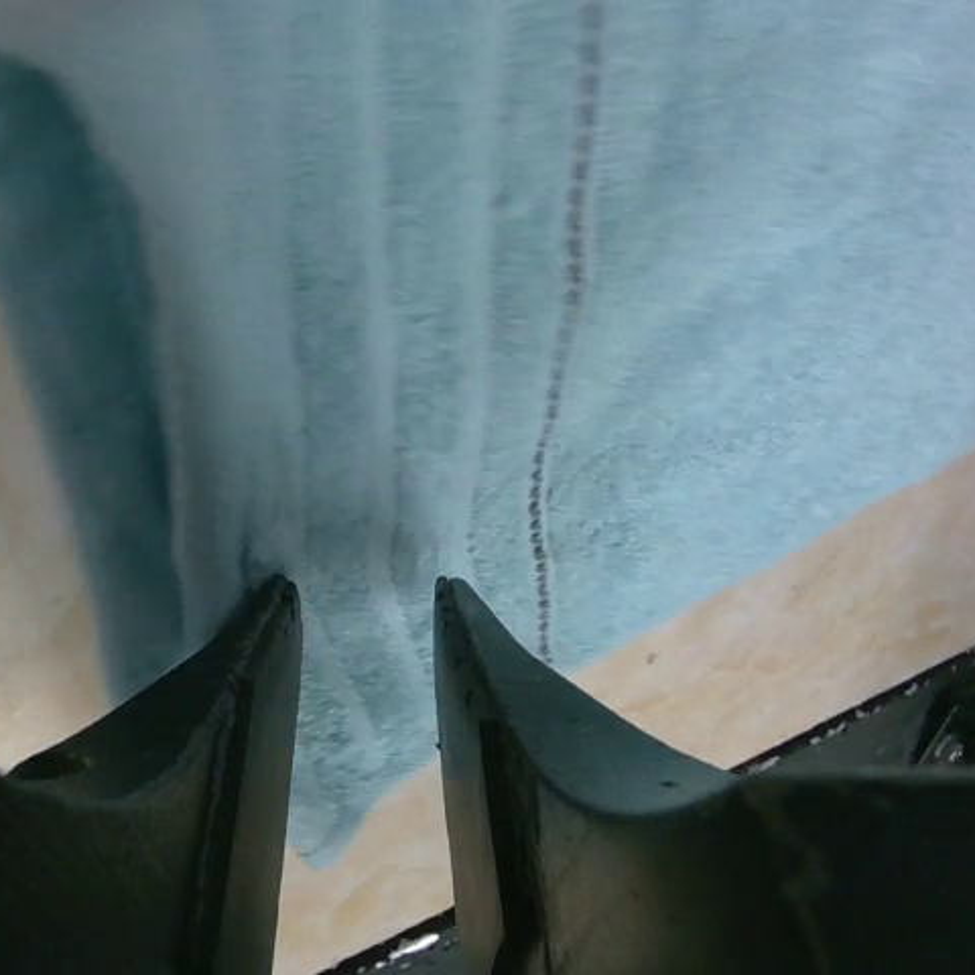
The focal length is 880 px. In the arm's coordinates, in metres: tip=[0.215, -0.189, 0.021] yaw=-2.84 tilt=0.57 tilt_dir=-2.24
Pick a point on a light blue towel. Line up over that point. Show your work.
Light blue towel: pixel (518, 293)
Spot straight below the gripper: (333, 565)
Offset right in the picture ~ 0.033 m
Offset up in the picture ~ 0.046 m
Picture right, in the arm's axes = (cos(yaw), sin(yaw)) = (cos(-2.84), sin(-2.84)) = (-0.955, -0.297)
Picture up, in the arm's axes = (-sin(yaw), cos(yaw)) = (0.297, -0.955)
Move = offset right * picture right + offset up * picture up = 0.033 * (-0.955, -0.297) + 0.046 * (0.297, -0.955) = (-0.018, -0.054) m
Target = tip + move = (0.215, -0.189) + (-0.018, -0.054) = (0.197, -0.243) m
Length of the move = sqrt((-0.018)**2 + (-0.054)**2) = 0.057 m
Already lined up (within 0.02 m)? 0.057 >= 0.02, so no
